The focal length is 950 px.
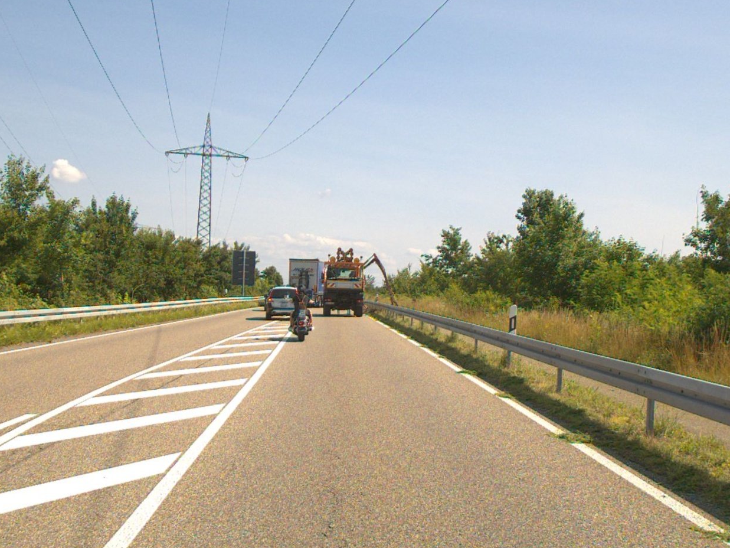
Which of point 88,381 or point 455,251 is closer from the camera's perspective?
point 88,381

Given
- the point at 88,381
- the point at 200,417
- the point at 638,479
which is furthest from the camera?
the point at 88,381

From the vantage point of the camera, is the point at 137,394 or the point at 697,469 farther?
the point at 137,394

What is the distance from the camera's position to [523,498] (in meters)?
7.02

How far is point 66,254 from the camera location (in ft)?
142

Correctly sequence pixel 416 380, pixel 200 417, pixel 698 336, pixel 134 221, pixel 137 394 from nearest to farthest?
pixel 200 417 → pixel 137 394 → pixel 416 380 → pixel 698 336 → pixel 134 221

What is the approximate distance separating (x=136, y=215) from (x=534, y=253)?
2936 centimetres

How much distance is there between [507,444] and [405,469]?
1899 millimetres

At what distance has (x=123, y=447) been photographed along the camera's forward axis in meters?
8.88

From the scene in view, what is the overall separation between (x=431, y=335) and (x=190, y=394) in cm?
1616

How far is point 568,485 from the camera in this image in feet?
25.0

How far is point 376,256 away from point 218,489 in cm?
5278

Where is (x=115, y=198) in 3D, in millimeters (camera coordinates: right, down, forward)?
(-17119, -4920, 64941)

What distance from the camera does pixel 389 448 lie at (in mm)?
9196

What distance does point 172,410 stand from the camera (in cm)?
1177

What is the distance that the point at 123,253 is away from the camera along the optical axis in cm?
6384

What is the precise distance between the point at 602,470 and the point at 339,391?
21.0 ft

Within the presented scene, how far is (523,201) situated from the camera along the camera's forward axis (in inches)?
3034

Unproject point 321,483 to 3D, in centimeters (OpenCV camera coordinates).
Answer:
(-34, 157, 747)

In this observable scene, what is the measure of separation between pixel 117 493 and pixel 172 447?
2043mm

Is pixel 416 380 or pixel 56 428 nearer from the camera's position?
pixel 56 428

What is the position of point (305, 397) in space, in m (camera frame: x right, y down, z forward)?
(-0.84, 1.65, 13.37)

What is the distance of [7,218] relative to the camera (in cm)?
3690
